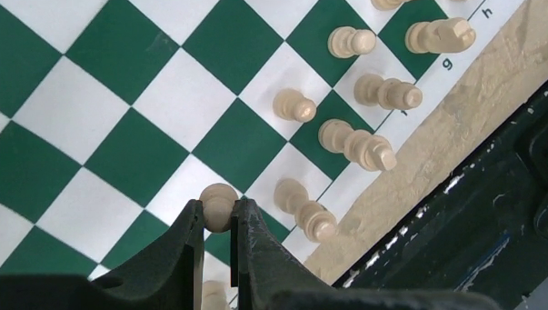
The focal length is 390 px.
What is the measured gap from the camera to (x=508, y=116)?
0.838 ft

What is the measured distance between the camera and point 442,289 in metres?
0.265

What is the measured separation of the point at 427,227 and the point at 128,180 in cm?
18.1

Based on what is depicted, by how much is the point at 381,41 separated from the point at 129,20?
0.424 ft

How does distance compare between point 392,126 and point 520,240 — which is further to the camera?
point 520,240

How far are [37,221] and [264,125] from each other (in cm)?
12.1

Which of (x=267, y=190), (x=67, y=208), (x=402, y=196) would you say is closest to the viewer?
(x=67, y=208)

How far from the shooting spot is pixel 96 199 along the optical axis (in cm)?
18.6

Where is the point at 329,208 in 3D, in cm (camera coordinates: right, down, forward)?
(3.1, 3.1, 22.7)

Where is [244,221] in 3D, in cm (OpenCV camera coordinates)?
(-0.9, 2.0, 12.1)

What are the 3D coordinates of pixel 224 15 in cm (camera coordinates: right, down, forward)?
(-2.4, -6.7, 18.3)

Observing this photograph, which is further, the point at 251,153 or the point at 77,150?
the point at 251,153

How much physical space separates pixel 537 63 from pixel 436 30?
0.330 ft

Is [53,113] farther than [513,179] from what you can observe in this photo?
No

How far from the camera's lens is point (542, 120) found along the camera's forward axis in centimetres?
25.4

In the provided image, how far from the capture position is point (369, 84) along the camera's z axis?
0.204 metres

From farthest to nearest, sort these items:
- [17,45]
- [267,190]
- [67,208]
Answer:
[267,190] → [67,208] → [17,45]

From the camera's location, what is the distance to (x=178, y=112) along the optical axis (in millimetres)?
188

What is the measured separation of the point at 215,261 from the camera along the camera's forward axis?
214mm

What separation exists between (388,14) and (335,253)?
0.139m

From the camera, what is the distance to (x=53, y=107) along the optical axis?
170 millimetres

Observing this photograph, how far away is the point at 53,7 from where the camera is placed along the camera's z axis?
160 mm

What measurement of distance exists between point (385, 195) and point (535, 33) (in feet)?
0.440
